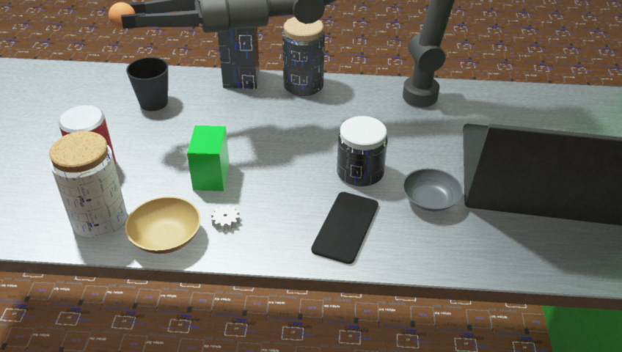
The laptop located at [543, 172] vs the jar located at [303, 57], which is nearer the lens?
the laptop
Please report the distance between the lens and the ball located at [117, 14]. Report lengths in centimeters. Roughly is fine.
roughly 103 centimetres
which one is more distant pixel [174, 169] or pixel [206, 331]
pixel [206, 331]
